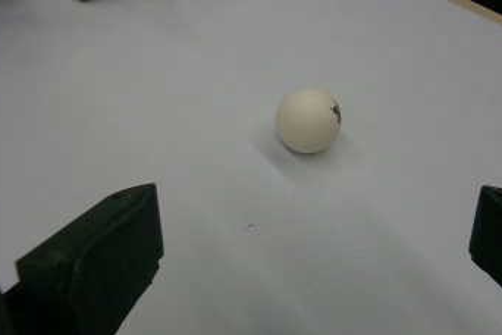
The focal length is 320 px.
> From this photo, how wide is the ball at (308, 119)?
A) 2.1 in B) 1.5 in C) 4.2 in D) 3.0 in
B
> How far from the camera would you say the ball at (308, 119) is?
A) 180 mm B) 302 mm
A
